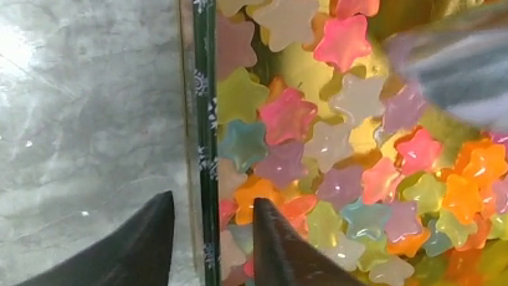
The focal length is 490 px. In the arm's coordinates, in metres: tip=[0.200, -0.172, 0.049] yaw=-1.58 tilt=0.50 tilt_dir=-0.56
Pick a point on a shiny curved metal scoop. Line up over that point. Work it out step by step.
Shiny curved metal scoop: pixel (502, 66)
Where the gripper would land: (212, 205)
Offset right in the image: about 0.085 m
Offset up in the image: about 0.042 m
Image right, in the arm's axes = (cos(yaw), sin(yaw)) = (cos(-1.58), sin(-1.58)) = (-0.009, -1.000)
Image up, in the arm's axes = (-sin(yaw), cos(yaw)) = (1.000, -0.009)
Move = offset right * image right + offset up * image up = 0.085 * (-0.009, -1.000) + 0.042 * (1.000, -0.009) = (0.041, -0.085) m
Target = tip + move = (0.200, -0.172) + (0.041, -0.085) = (0.241, -0.257) m
Distance to move = sqrt(0.041^2 + (-0.085)^2) = 0.094 m
Lined up before moving (within 0.02 m)? 0.094 >= 0.02, so no
